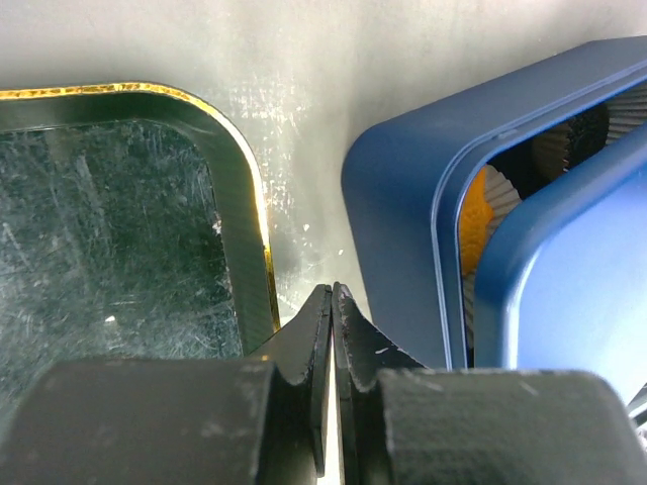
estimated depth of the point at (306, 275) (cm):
16
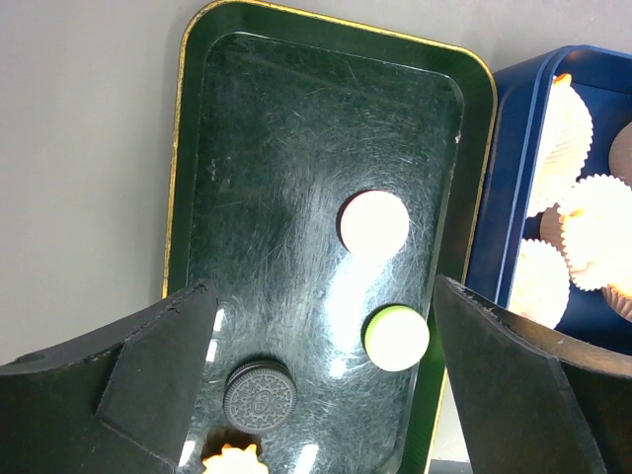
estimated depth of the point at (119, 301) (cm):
23
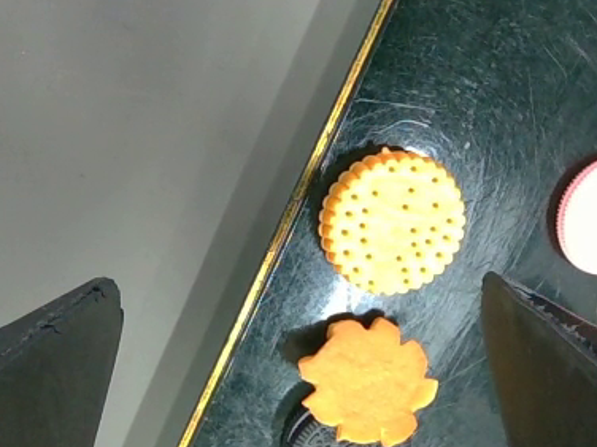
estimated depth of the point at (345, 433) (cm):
20
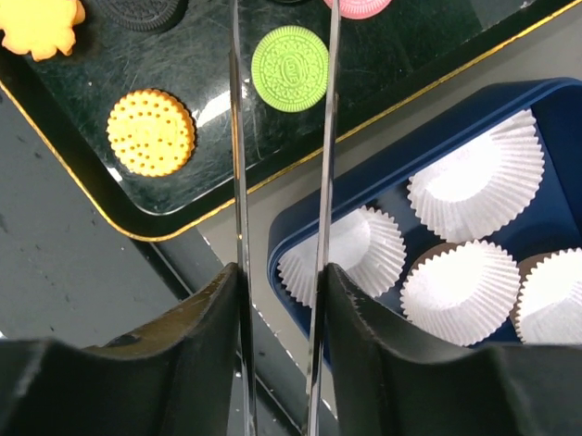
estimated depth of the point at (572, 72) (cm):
22
